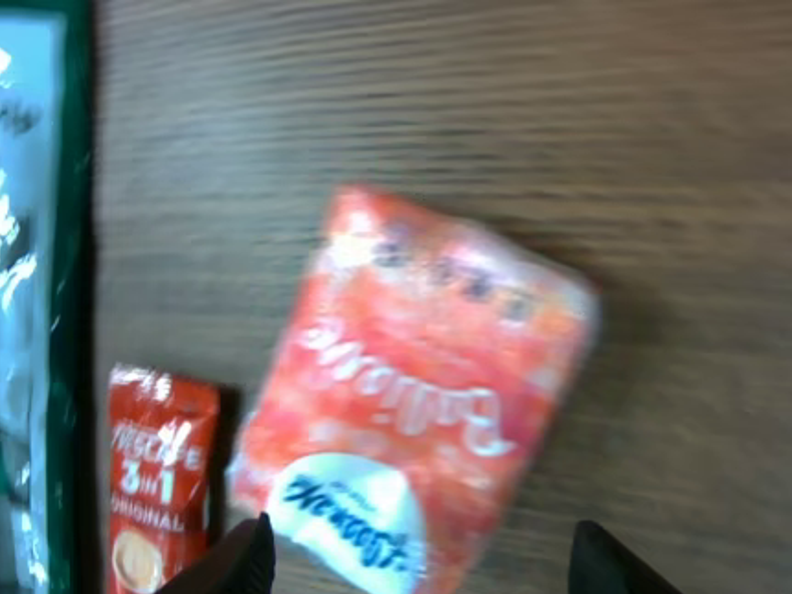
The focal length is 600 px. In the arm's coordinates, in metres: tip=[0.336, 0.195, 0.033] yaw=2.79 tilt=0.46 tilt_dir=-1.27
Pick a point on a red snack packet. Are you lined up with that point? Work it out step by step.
Red snack packet: at (162, 407)
Where the gripper would land: (455, 497)
Gap right in the picture ≈ -0.081 m
Gap up in the picture ≈ 0.010 m
Picture right, in the arm's axes = (cos(yaw), sin(yaw)) = (cos(2.79), sin(2.79)) = (-0.939, 0.344)
Picture up, in the arm's axes = (-sin(yaw), cos(yaw)) = (-0.344, -0.939)
Move = gap right × picture right + gap up × picture up = -0.081 × (-0.939, 0.344) + 0.010 × (-0.344, -0.939) = (0.073, -0.037) m
Goal = tip + move = (0.336, 0.195) + (0.073, -0.037) = (0.409, 0.158) m
Length of the move = √(0.073² + (-0.037)²) = 0.082 m
Lined up (within 0.02 m)? 0.082 ≥ 0.02, so no
